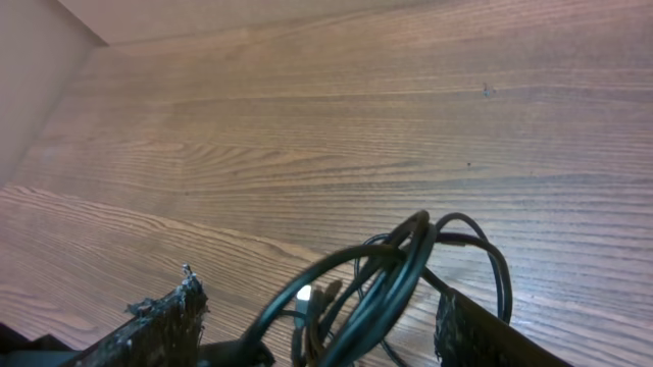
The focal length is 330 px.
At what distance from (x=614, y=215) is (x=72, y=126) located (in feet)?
2.950

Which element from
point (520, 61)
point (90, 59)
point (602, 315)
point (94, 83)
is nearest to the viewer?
point (602, 315)

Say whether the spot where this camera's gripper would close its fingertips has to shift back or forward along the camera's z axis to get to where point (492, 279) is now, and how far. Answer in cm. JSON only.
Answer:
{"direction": "forward", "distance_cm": 20.1}

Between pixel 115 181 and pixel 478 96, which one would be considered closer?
pixel 478 96

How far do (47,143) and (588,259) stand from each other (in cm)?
94.0

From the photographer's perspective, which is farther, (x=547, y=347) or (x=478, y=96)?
(x=478, y=96)

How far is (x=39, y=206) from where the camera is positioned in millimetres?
617

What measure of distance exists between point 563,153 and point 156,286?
495 millimetres

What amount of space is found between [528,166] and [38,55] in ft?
3.201

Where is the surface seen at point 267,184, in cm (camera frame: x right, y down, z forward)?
(-7.3, 0.3, 43.6)

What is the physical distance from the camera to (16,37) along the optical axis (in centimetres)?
70.0

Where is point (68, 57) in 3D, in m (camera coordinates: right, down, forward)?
(-0.611, -0.298, 0.787)

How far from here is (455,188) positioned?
343 millimetres

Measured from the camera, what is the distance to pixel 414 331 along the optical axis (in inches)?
11.85

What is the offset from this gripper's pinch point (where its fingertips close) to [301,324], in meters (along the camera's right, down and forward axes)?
(-0.022, 0.112, 0.243)

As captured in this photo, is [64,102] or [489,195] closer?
[489,195]

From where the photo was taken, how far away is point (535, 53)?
373 mm

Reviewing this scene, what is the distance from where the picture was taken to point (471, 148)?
1.162ft

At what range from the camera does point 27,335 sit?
483 millimetres

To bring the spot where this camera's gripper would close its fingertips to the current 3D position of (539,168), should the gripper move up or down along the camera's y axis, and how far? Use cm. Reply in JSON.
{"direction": "up", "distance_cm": 4.7}

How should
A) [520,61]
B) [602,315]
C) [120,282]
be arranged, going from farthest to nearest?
[120,282], [520,61], [602,315]

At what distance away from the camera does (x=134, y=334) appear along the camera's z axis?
63mm

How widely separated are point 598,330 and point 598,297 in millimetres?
26

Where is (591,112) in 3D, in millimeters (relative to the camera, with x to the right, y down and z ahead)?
(265, -68, 324)

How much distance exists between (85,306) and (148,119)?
322 millimetres

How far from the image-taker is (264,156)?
18.08 inches

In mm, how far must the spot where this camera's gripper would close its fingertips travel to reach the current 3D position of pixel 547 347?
263
